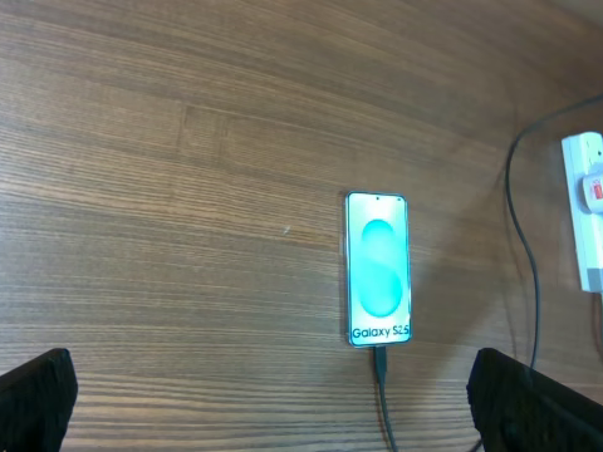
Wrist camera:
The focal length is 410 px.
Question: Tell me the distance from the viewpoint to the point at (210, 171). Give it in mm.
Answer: 345 millimetres

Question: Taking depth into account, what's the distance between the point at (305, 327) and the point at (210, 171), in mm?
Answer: 161 millimetres

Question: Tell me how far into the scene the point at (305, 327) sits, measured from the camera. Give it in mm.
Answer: 366 millimetres

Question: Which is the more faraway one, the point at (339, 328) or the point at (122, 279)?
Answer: The point at (339, 328)

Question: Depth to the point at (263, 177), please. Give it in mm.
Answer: 365 millimetres

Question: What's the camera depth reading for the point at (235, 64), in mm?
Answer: 367 millimetres

